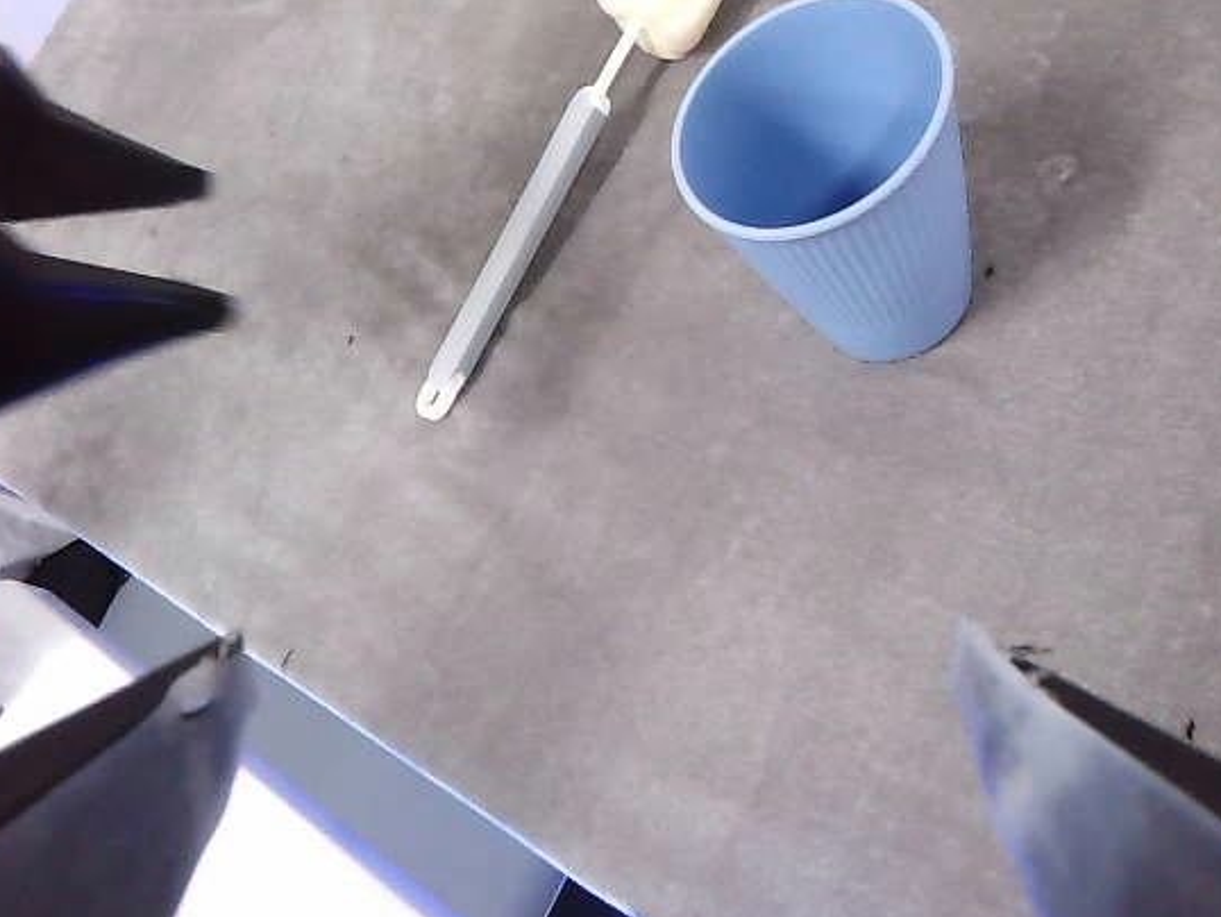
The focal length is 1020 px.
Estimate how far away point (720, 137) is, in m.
0.32
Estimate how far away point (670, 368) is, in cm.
41.1
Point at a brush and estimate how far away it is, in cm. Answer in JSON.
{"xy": [518, 241], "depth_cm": 46.6}
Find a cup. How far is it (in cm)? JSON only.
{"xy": [834, 150], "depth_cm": 35.5}
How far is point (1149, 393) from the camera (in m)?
0.32
